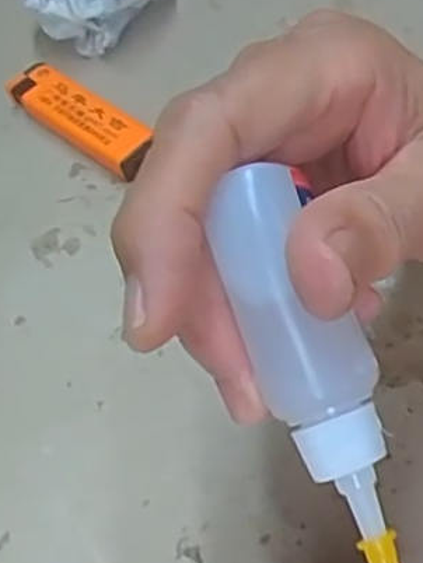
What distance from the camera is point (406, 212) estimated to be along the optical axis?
0.524 feet

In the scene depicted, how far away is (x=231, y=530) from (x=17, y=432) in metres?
0.081

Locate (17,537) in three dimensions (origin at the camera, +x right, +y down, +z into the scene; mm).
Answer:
(-56, 74, 257)

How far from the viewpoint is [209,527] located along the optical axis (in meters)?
0.243

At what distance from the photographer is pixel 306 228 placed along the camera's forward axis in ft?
0.470

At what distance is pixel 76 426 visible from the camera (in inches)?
10.72

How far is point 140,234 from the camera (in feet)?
0.473

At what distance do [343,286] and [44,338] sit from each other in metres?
0.180

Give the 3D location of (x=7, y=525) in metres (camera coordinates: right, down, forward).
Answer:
(-0.059, 0.072, 0.259)

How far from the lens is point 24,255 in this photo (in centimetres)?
32.1

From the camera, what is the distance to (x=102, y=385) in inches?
10.97

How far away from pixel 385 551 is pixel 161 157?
8.6 cm

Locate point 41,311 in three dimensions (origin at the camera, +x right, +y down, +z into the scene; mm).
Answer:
(-61, 10, 305)

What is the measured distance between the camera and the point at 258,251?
157mm

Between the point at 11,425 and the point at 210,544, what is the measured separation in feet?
0.266

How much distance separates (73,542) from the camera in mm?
252
